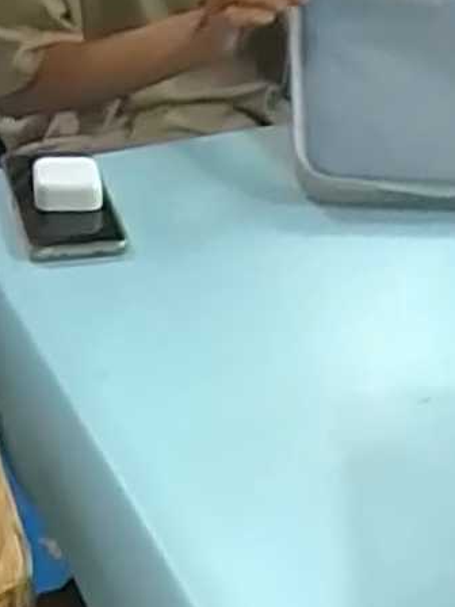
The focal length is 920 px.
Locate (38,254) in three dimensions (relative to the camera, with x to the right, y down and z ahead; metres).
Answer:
(-0.141, -0.037, 0.703)

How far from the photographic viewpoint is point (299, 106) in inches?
32.24

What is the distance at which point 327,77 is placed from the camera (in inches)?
32.09

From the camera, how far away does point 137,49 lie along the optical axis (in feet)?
3.01

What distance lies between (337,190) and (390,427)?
0.880 ft

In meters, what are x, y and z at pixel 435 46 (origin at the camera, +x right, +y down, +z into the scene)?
(0.184, -0.227, 0.817)

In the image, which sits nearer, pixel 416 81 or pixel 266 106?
pixel 416 81

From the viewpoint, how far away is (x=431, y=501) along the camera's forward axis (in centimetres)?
54.4

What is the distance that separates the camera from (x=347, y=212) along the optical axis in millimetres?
788

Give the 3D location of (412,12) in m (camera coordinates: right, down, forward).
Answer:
(0.163, -0.255, 0.813)

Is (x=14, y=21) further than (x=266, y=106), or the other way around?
(x=266, y=106)

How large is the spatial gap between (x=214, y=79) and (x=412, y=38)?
1.256 ft

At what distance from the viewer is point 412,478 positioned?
0.56m

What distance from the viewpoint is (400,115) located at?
825 millimetres

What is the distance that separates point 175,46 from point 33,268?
0.990 feet

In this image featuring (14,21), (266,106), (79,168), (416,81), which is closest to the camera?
(79,168)

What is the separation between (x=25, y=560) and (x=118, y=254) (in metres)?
0.27

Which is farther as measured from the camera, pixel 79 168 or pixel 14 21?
pixel 14 21

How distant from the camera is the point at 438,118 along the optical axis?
32.46 inches

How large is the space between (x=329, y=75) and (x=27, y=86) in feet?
1.14

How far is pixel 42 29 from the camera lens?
0.95m

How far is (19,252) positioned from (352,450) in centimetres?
29.8

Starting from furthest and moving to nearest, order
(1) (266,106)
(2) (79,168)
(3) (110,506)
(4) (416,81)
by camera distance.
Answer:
(1) (266,106) → (4) (416,81) → (2) (79,168) → (3) (110,506)
